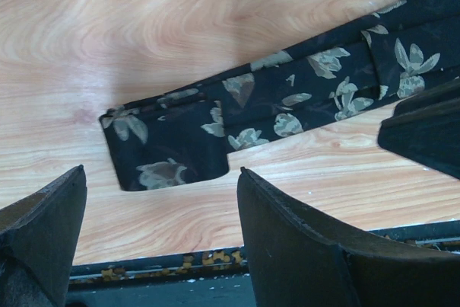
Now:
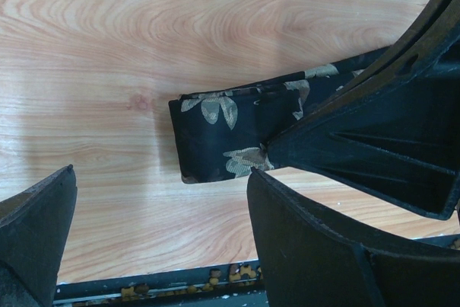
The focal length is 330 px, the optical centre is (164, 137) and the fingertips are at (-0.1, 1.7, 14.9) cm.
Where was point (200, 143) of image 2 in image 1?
[120, 157]
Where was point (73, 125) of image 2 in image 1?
[28, 142]
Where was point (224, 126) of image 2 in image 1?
[137, 141]
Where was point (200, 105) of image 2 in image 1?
[113, 123]
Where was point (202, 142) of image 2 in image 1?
[121, 157]
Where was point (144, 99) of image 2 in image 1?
[86, 112]
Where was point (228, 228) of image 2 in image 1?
[186, 221]
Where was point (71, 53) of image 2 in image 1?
[17, 81]
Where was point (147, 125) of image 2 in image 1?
[92, 135]
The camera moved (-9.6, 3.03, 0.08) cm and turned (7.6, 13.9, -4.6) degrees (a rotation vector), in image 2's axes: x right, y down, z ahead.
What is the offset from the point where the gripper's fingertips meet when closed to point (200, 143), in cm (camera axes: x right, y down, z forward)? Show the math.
Match in image 1: (120, 157)
Lens distortion: small
Without the rotation = (120, 157) rotated by (-7.6, -13.9, 4.6) degrees = (29, 197)
Parallax in x = 29 - 200 = -171 px
Pixels from centre = 29 - 164 = -135 px
Depth = (focal length * move right - pixels from centre * move ahead) / parallax = (330 * (-9.6) - (-135) * 0.08) / (-171) = (-3168 - (-10.8)) / (-171) = -3157.2 / (-171) = 18.5 cm
Right of the camera = (x - centre x) * depth / focal length = (200 - 164) * 18.5 / 330 = 2.0 cm
Down from the camera = (y - centre y) * depth / focal length = (143 - 137) * 18.5 / 330 = 0.3 cm
From the fingertips = (right, down, depth) - fingertips = (2.0, 0.3, 18.5) - (-0.1, 1.7, 14.9) = (2.1, -1.4, 3.6) cm
Is that point where the fingertips would close? no
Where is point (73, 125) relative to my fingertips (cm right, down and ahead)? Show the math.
Match in image 1: (28, 142)
Lens distortion: small
Without the rotation = (28, 142) rotated by (-7.6, -13.9, 4.6) degrees = (-82, 174)
Parallax in x = -82 - 73 = -155 px
Pixels from centre = -82 - 164 = -246 px
Depth = (focal length * move right - pixels from centre * move ahead) / parallax = (330 * (-9.6) - (-246) * 0.08) / (-155) = (-3168 - (-19.68)) / (-155) = -3148.32 / (-155) = 20.3 cm
Right of the camera = (x - centre x) * depth / focal length = (73 - 164) * 20.3 / 330 = -5.6 cm
Down from the camera = (y - centre y) * depth / focal length = (125 - 137) * 20.3 / 330 = -0.7 cm
From the fingertips = (right, down, depth) - fingertips = (-5.6, -0.7, 20.3) - (-0.1, 1.7, 14.9) = (-5.5, -2.4, 5.4) cm
Is that point where the fingertips would close? no
